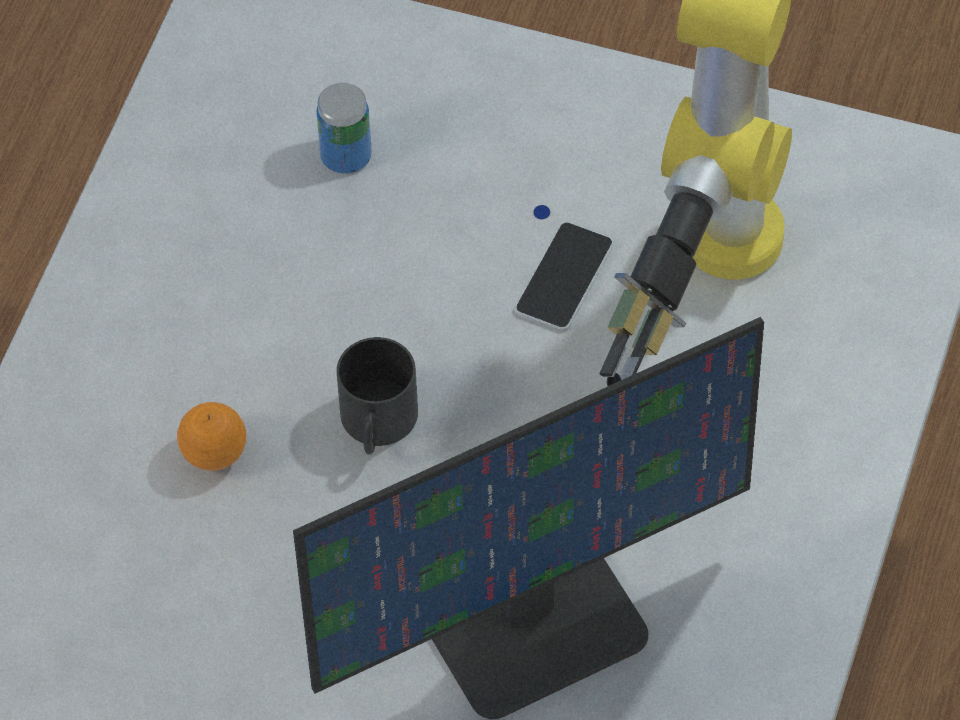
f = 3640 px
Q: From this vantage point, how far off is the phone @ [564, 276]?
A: around 436 cm
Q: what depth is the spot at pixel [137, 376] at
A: around 431 cm
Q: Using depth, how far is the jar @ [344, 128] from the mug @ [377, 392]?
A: around 34 cm
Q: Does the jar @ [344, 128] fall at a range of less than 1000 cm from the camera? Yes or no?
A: yes
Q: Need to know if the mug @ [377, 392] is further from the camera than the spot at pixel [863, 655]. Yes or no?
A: no
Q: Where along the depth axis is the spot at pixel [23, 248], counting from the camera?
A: around 535 cm
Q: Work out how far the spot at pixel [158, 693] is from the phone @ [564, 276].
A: around 72 cm
